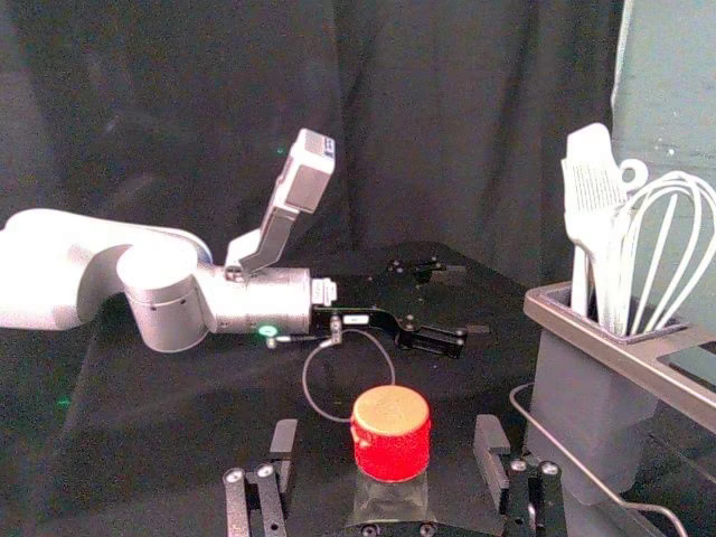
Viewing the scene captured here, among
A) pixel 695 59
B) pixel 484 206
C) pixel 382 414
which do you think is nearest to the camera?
pixel 382 414

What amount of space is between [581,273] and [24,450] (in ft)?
3.331

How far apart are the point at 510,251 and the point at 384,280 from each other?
23.77 inches

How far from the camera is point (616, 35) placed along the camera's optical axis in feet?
2.464

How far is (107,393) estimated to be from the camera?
1.476ft

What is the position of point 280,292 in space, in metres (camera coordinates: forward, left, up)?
(0.358, 0.062, -0.019)

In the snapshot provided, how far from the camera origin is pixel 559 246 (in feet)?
2.910

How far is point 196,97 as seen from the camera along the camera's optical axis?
662 mm

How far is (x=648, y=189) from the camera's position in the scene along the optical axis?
0.218 metres

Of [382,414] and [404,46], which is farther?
[404,46]

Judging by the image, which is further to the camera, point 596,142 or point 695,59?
point 695,59

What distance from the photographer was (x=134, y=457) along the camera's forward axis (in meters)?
0.370

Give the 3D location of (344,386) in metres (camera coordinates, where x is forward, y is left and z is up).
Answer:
(0.454, 0.014, -0.121)

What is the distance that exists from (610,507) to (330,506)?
19.6cm

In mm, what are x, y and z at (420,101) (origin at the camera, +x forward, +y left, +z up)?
(765, -110, 293)

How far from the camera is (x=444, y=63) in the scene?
748mm

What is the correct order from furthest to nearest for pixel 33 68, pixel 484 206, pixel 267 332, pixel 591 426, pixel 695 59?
pixel 484 206
pixel 695 59
pixel 33 68
pixel 267 332
pixel 591 426

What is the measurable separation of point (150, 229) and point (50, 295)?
0.303ft

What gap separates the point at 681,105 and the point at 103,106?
0.893m

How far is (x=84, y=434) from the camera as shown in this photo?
39.6 centimetres

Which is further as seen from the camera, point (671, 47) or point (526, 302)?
point (671, 47)

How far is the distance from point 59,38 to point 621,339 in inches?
29.38

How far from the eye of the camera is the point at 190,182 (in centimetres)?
71.1
